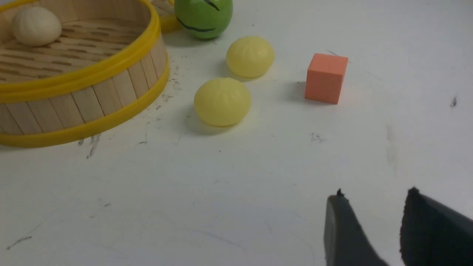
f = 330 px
<question>If the image were mirrored left-to-right, which side would the off-white bun be on relative to the matte orange cube at pixel (327, 67), right or left?</question>
<answer>Right.</answer>
<question>If the image is covered over from the top downward, is the matte orange cube at pixel (327, 67) hidden before the off-white bun?</question>
<answer>No.</answer>
<question>If the off-white bun started tipping sideways toward the matte orange cube at pixel (327, 67), which side of the off-white bun, left or right as the camera sees it, would need a brace?</question>
<answer>Right.</answer>
<question>If you slide a card upward over the picture from the bottom, which of the matte orange cube at pixel (327, 67) or the off-white bun disappears sooner?</question>
<answer>The matte orange cube.</answer>
<question>Hit the basket at pixel (79, 83) sideways toward the nearest side edge of the frame. Which way is that, right or left?</question>
<answer>Left.</answer>
